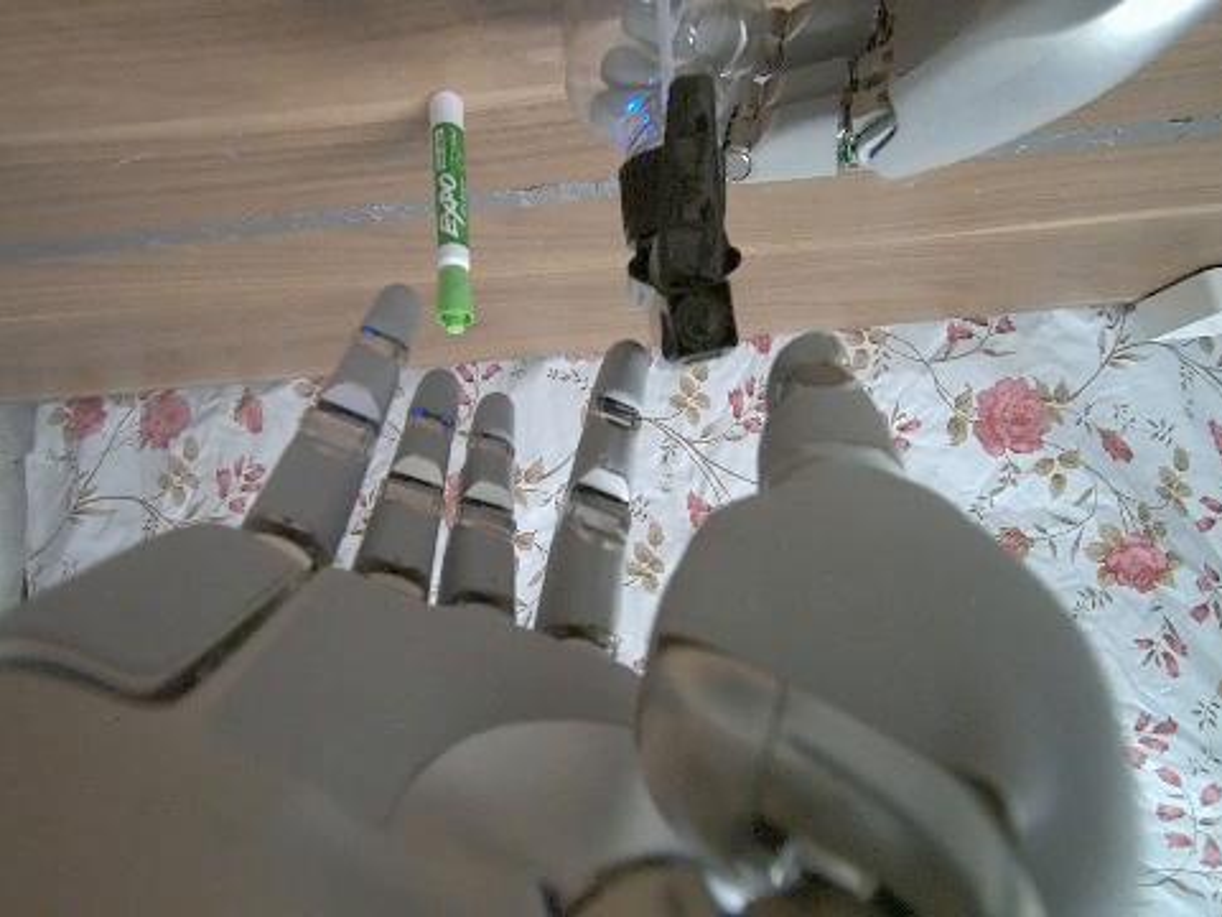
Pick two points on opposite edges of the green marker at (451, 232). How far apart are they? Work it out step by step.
Physical size ≈ 12.2 cm
Edges: (446, 92), (455, 334)
Size in pixels = √((455 - 446)² + (334 - 92)²) = 242 px
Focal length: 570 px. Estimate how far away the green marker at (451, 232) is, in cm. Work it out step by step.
Depth = focal length × physical size / size in pixels = 570 × 12.2 / 242 = 28.7 cm
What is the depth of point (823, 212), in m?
0.424
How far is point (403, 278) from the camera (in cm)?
46.0
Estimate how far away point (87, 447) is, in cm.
64.4
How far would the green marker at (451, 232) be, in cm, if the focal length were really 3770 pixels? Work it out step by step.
Depth = focal length × physical size / size in pixels = 3770 × 12.2 / 242 = 190.1 cm
